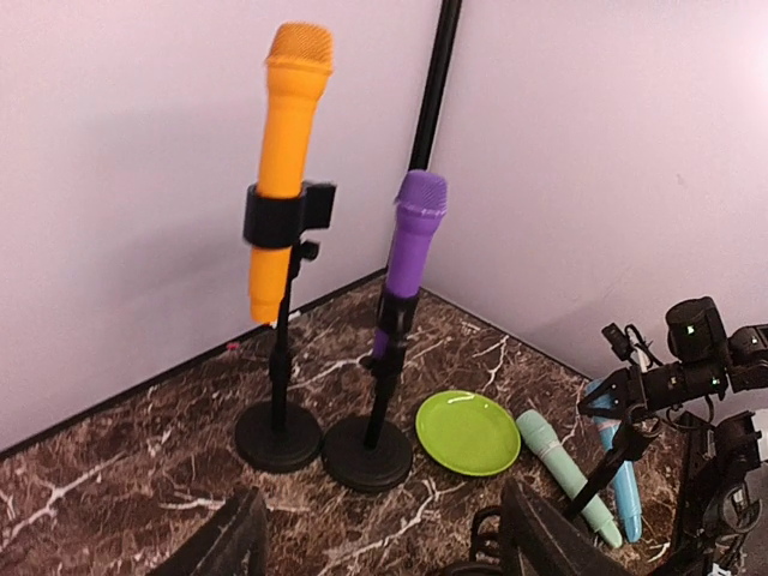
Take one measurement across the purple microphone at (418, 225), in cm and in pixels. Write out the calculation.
Actual span ≈ 12.1 cm
Edges: (409, 296), (425, 172)
Apparent span = √((425 − 409)² + (296 − 172)²) = 125 px
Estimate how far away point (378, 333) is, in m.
0.421
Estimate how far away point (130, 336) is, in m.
0.481
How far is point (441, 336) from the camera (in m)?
0.735
